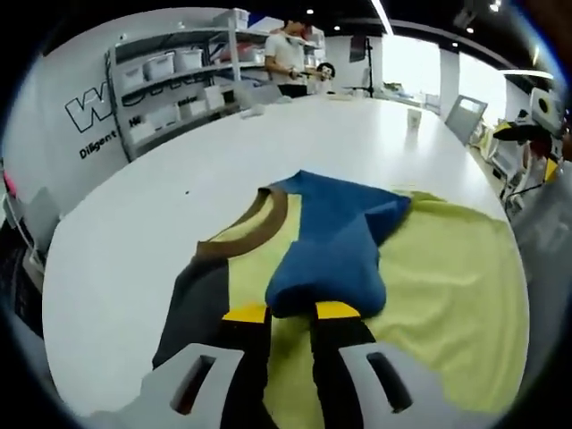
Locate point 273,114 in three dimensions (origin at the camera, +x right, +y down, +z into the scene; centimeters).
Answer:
(-7.3, -46.6, 80.4)

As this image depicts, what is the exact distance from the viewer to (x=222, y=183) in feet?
1.045

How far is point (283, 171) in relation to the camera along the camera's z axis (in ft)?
1.094

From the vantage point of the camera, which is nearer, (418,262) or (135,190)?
(418,262)

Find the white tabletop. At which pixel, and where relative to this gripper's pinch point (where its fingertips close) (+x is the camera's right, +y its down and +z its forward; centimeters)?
[135, 232], offset (-25.1, -2.0, 11.1)

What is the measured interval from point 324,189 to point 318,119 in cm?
51.4

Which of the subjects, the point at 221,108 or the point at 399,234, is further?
the point at 221,108

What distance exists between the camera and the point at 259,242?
20.0 cm

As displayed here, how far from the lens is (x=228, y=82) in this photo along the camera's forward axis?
2388 mm

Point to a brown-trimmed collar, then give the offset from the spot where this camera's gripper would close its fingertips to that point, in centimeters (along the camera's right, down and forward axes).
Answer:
(259, 219), offset (-3.3, -4.4, 10.1)

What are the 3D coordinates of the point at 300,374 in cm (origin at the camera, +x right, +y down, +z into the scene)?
(0.8, 11.2, 9.8)

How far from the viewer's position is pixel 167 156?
1.683 feet

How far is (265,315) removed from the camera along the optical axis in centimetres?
8.5

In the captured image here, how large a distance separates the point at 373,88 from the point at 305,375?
236.2cm

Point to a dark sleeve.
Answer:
(192, 299)

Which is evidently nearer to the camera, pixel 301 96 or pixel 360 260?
pixel 360 260

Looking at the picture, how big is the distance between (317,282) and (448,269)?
0.543ft

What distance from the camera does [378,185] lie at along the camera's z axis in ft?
0.907

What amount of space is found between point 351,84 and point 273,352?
18.044 ft

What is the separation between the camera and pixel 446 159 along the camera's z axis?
359mm
